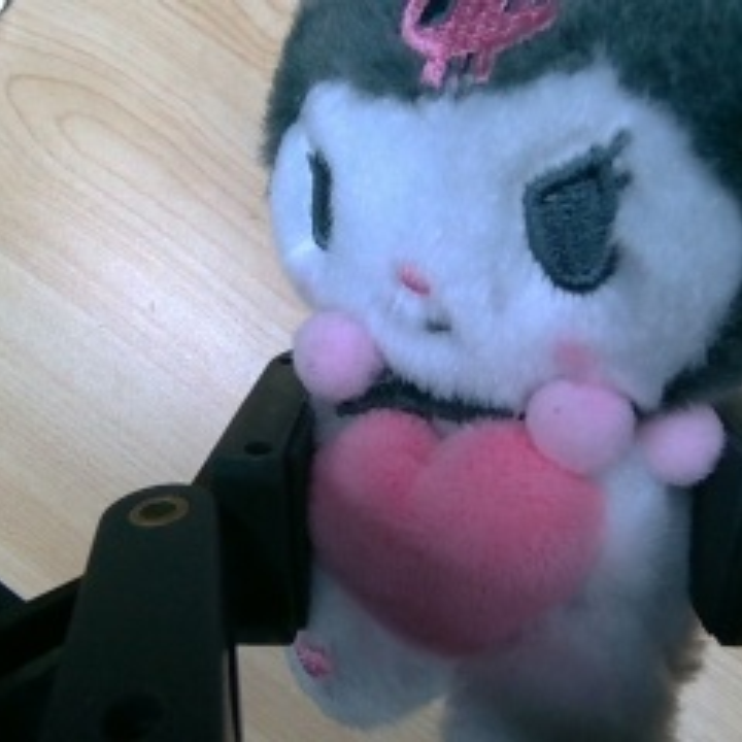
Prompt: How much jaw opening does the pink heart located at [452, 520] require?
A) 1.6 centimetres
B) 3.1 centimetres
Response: B) 3.1 centimetres

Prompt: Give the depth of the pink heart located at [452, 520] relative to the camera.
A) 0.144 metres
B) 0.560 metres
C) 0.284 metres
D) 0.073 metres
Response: D) 0.073 metres

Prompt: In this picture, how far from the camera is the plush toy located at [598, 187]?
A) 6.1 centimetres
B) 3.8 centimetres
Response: A) 6.1 centimetres

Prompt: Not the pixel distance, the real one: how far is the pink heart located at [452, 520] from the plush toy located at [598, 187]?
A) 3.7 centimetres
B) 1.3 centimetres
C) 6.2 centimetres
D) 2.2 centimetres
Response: A) 3.7 centimetres

